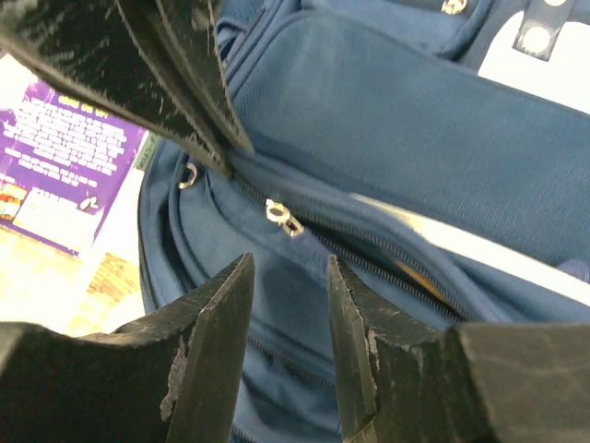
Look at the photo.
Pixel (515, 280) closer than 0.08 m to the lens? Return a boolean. false
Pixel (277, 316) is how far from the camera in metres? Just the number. 0.160
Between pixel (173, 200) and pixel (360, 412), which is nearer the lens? pixel (360, 412)
